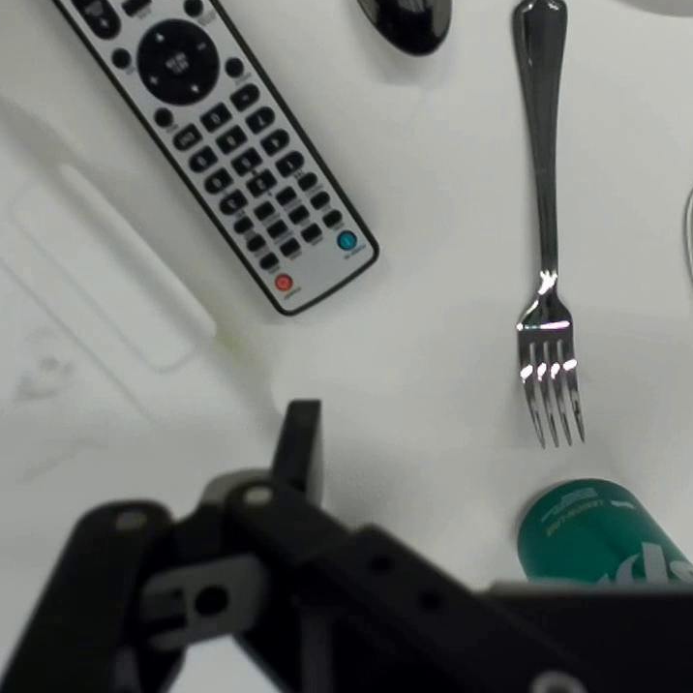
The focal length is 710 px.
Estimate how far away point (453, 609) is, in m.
0.083
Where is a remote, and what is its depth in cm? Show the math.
Position in the image: (163, 41)
Endpoints: (169, 161), (273, 86)
Apparent span = sqrt((273 - 169)^2 + (161 - 86)^2) = 128 px
Real span: about 4.8 cm
Depth = focal length * real span / apparent span = 710 * 4.8 / 128 = 26.6 cm
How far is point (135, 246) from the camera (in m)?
0.189
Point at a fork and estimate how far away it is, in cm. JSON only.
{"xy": [546, 323], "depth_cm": 31.1}
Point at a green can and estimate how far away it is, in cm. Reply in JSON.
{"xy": [592, 541], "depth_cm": 29.4}
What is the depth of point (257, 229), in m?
0.275
